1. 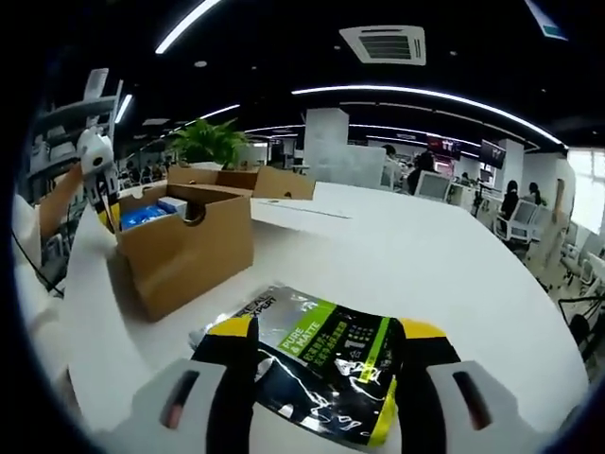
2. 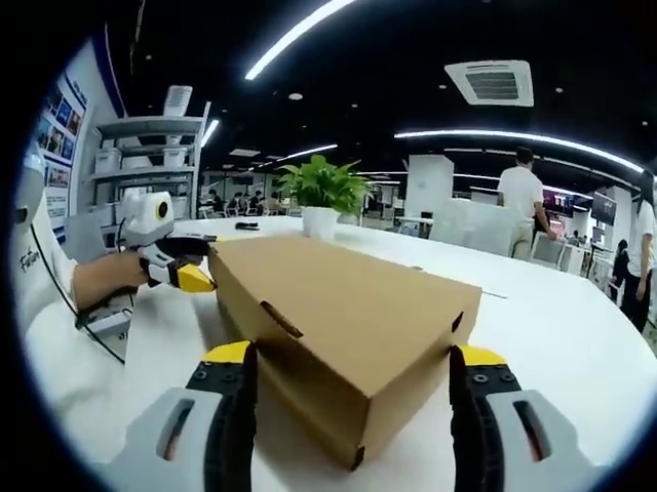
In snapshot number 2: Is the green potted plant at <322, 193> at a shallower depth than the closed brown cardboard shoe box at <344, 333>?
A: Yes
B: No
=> B: No
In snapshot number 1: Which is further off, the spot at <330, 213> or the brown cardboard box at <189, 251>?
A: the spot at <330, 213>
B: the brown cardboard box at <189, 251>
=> A: the spot at <330, 213>
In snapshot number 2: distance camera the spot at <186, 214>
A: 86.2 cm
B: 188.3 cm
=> B: 188.3 cm
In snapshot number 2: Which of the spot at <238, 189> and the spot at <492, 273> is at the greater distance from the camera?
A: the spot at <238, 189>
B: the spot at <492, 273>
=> A: the spot at <238, 189>
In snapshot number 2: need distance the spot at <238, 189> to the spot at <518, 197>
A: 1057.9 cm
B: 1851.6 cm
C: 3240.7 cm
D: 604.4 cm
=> D: 604.4 cm
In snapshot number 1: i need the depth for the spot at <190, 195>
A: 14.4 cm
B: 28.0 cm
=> B: 28.0 cm
